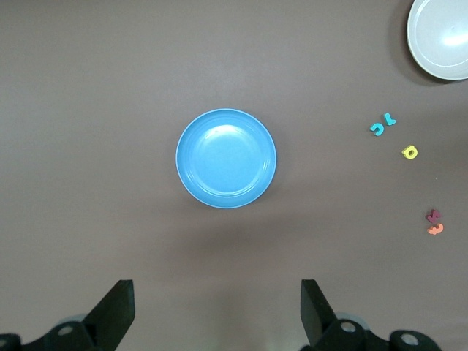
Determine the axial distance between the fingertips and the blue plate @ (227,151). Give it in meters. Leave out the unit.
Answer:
0.416
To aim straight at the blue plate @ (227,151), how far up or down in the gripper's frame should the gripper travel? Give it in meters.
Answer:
up: 0.080
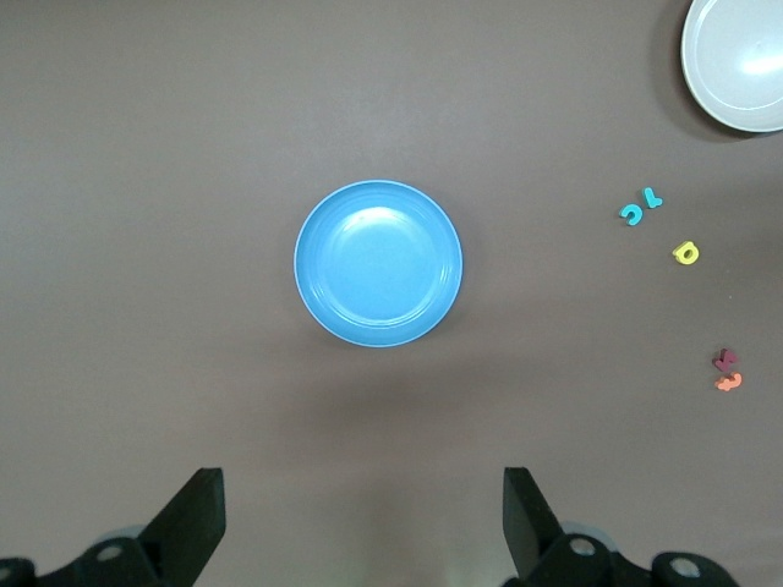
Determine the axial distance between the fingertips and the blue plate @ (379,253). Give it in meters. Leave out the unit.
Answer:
0.416
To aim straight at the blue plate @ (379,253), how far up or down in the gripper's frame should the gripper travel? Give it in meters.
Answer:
up: 0.080
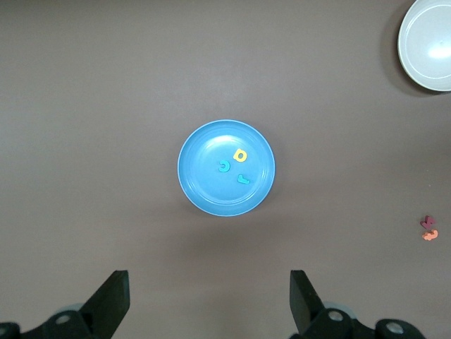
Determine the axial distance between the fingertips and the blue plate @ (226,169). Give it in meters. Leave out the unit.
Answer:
0.409
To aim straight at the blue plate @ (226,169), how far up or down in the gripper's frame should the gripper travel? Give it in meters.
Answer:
up: 0.032
